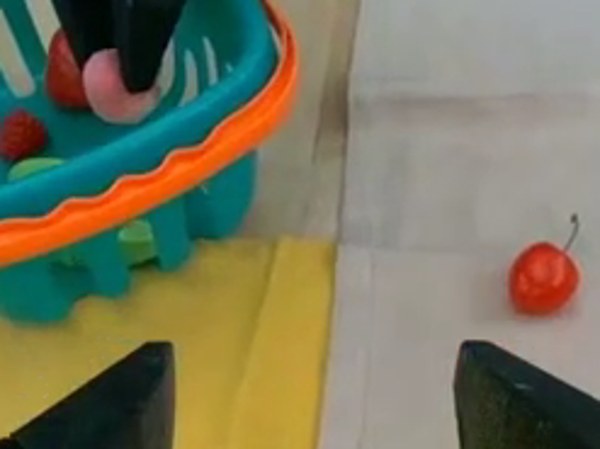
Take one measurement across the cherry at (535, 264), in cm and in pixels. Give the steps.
True size ≈ 2.2 cm
Endpoints: (513, 264), (576, 264)
Size in pixels = 576 - 513 = 63 px
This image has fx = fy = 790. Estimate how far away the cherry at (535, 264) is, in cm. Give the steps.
Distance from the camera = focal length * true size / size in pixels = 790 * 2.2 / 63 = 27.6 cm
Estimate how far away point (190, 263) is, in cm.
33.1
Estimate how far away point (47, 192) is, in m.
0.244
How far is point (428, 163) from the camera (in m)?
0.352
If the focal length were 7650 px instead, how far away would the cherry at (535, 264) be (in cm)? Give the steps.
Distance from the camera = focal length * true size / size in pixels = 7650 * 2.2 / 63 = 267.1 cm
